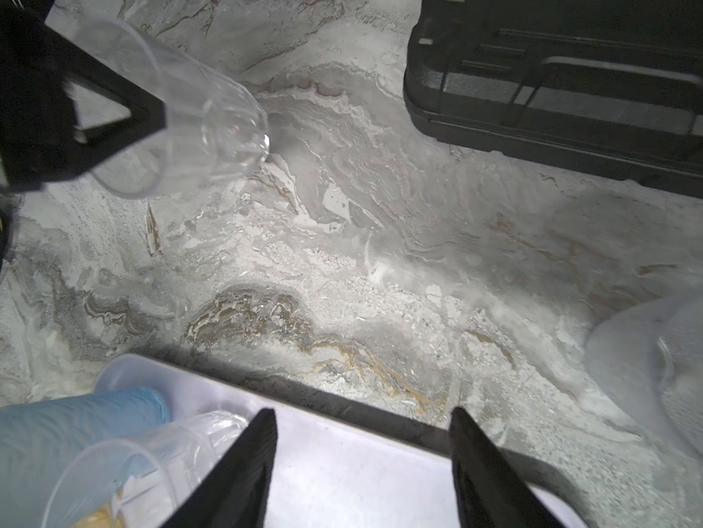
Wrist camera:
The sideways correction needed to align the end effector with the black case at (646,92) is 15.7cm to the right.
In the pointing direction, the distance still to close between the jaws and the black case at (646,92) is 12.5cm.
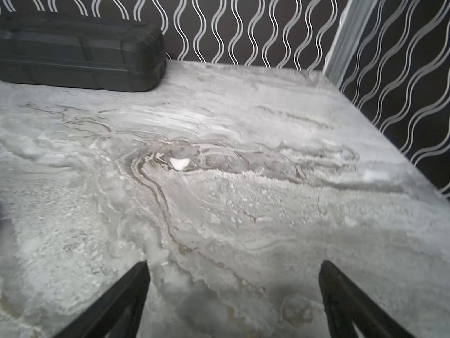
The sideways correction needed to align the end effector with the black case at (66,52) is 23.1cm to the left.
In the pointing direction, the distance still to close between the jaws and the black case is 22.7cm.
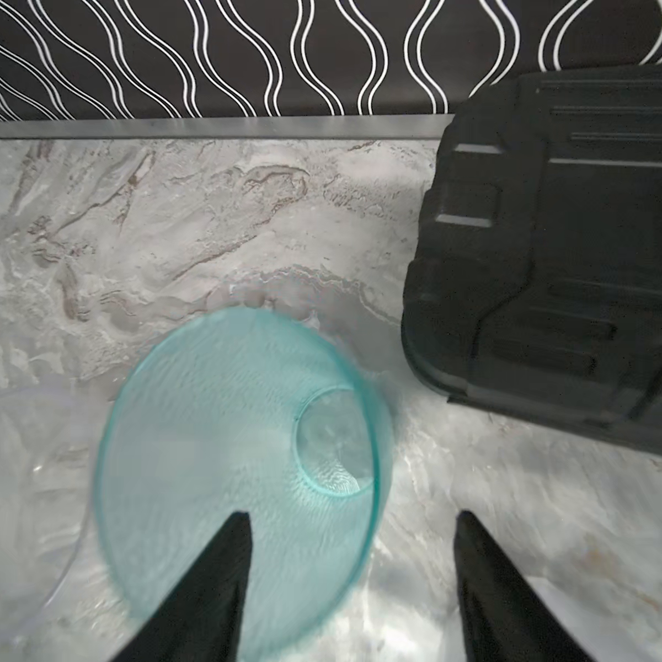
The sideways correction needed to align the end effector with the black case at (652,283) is 10.3cm to the right.
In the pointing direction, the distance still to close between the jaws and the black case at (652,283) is 6.0cm.
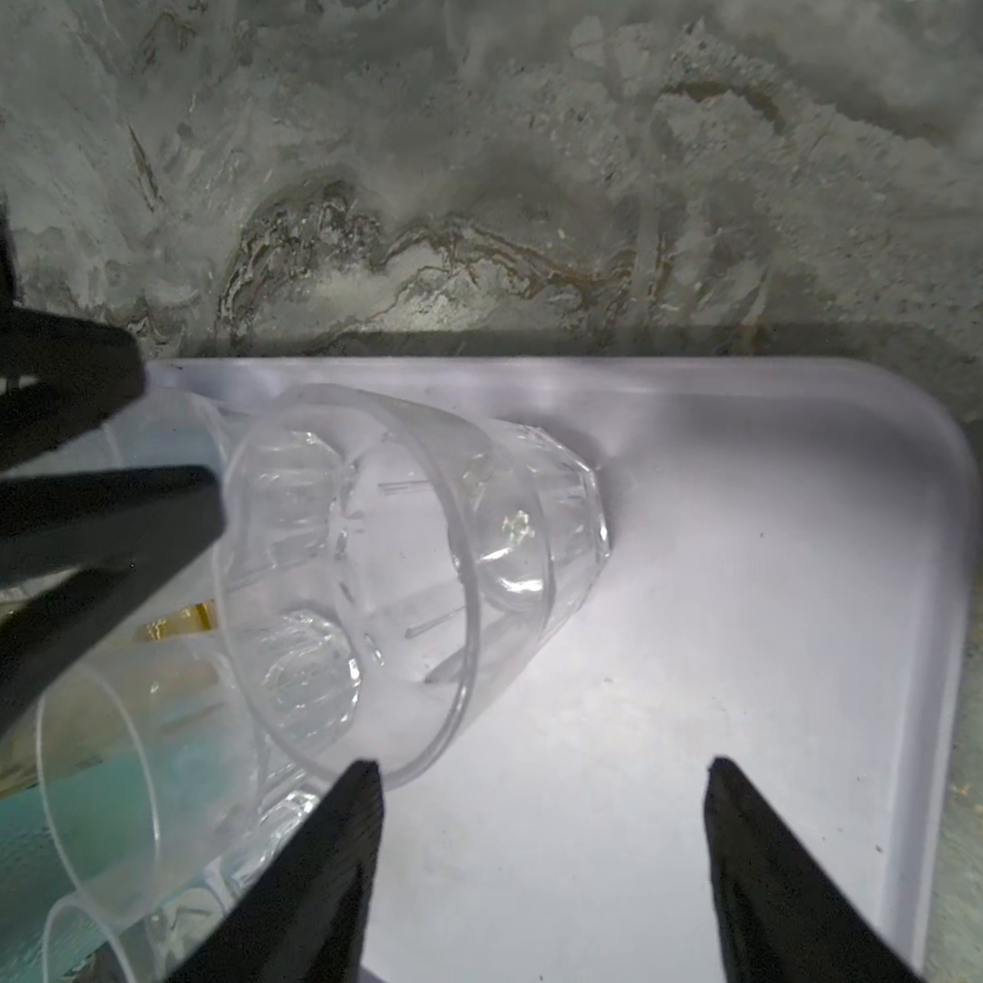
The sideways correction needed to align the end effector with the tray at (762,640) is 6.3cm to the right.
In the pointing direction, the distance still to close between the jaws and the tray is 6.4cm.
